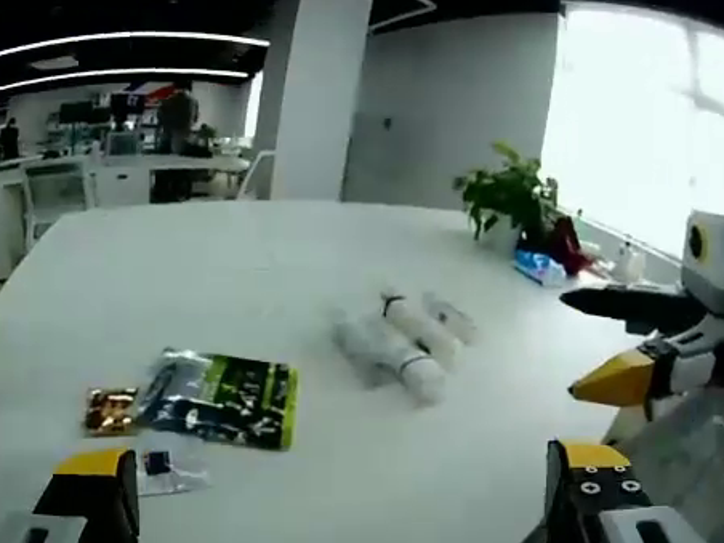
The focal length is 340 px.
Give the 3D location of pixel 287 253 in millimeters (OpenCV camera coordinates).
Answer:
(-156, -38, 703)

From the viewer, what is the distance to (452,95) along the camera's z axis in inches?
108.94

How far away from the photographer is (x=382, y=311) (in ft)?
1.72

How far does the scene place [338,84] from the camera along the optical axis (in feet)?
9.07

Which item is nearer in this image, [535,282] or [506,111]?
[535,282]

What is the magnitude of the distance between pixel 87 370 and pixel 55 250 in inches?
18.75

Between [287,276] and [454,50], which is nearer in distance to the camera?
[287,276]

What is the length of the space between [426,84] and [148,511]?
3549 millimetres

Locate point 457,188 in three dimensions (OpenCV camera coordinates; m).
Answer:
(0.326, -0.285, 1.106)

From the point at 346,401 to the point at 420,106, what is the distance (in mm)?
3297

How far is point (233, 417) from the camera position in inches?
10.81

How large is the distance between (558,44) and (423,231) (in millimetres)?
2334

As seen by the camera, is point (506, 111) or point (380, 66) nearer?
point (506, 111)

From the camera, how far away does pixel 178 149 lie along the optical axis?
9.620ft

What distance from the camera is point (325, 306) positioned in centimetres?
51.4

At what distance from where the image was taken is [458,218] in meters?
1.54

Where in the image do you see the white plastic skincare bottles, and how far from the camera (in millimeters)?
[399,341], 401 millimeters

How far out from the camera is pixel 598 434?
1.020 ft

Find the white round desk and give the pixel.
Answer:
(303, 534)

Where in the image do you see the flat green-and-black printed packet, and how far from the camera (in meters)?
(225,399), 0.292 meters
